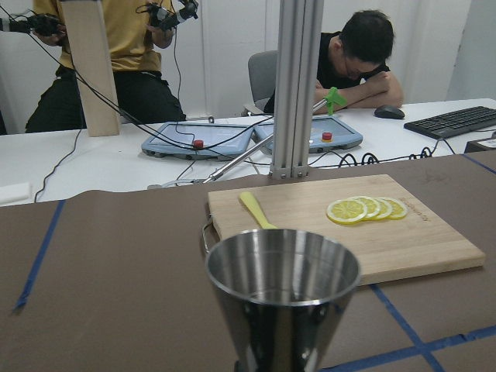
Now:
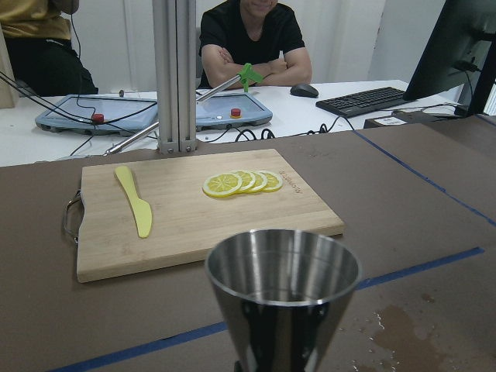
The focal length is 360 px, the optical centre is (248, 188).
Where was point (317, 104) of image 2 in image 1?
[405, 126]
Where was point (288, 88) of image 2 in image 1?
[372, 110]
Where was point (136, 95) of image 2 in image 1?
[225, 121]
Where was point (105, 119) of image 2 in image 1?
[204, 145]
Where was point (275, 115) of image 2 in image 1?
[365, 138]
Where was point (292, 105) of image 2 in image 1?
[379, 127]
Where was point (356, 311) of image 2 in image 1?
out of view
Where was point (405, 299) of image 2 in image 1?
out of view
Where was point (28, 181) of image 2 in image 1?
[159, 205]
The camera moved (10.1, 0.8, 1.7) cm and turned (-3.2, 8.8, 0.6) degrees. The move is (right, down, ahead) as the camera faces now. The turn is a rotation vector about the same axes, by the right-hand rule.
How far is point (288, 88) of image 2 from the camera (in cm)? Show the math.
Same point in image 1: (372, 110)
Lens distortion: small
With the camera's turn undone = (372, 110) rotated by (3.2, -8.8, -0.6) degrees = (313, 91)
Disparity in x = 313 - 288 = 25 px
Pixels from centre = 313 - 248 = 65 px
Depth = (focal length × move right - pixels from centre × move ahead) / disparity = (360 × 10.1 - 65 × 1.7) / 25 = (3636 - 110.5) / 25 = 3525.5 / 25 = 141.0 cm
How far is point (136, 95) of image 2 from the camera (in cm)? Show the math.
Same point in image 1: (225, 121)
Lens distortion: small
With the camera's turn undone = (225, 121) rotated by (3.2, -8.8, -0.6) degrees = (167, 99)
Disparity in x = 167 - 136 = 31 px
Pixels from centre = 167 - 248 = -81 px
Depth = (focal length × move right - pixels from centre × move ahead) / disparity = (360 × 10.1 - (-81) × 1.7) / 31 = (3636 - (-137.7)) / 31 = 3773.7 / 31 = 121.7 cm
